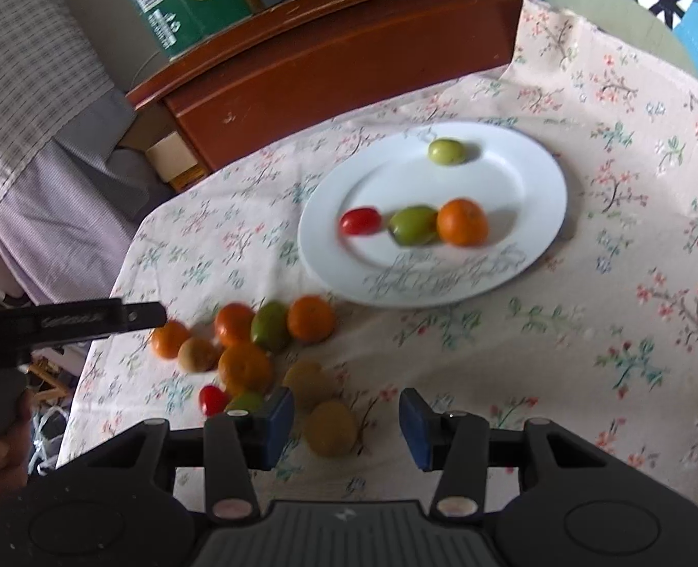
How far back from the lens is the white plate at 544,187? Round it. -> 24 centimeters
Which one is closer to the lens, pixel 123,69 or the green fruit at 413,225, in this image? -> the green fruit at 413,225
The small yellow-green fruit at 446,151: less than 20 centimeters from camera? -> no
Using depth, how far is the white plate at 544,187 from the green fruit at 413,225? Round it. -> 10 centimeters
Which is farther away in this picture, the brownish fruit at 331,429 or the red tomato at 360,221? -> the red tomato
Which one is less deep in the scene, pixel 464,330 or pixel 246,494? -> pixel 246,494
